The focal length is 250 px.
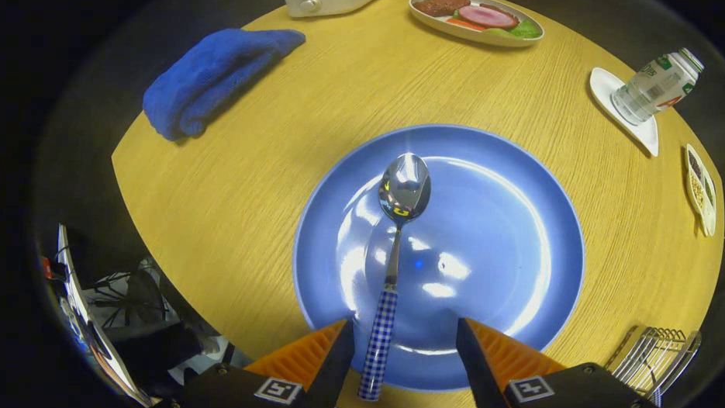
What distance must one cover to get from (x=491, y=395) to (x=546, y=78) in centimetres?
35.0

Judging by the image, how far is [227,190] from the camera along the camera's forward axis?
8.28 inches

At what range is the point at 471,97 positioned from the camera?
21.0cm

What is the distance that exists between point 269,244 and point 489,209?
170 mm

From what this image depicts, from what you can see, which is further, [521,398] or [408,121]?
[408,121]

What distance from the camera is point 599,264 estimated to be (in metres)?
0.145

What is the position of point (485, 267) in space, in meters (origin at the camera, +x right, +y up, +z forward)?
(0.085, -0.050, 0.157)

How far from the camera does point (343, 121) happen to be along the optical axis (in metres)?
0.215

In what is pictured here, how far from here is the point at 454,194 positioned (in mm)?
174

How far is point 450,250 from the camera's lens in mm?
164

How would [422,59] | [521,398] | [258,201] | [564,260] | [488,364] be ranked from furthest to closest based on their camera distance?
[422,59] → [258,201] → [564,260] → [488,364] → [521,398]

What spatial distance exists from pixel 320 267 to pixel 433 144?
12.7cm

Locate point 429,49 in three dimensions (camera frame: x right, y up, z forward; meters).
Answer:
(0.067, 0.212, 0.240)

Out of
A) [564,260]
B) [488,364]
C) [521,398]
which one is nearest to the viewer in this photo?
[521,398]

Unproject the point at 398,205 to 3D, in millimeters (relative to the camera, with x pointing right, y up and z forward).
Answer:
(24, -1, 165)

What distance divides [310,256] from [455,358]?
5.07 inches

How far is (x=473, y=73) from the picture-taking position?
221mm

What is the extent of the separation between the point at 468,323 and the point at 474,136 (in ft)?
0.475

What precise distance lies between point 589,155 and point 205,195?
0.383 metres

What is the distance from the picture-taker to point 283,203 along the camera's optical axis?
0.198m

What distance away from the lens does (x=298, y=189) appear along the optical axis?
20.0 centimetres

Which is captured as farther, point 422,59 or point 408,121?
point 422,59

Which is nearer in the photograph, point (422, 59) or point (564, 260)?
point (564, 260)
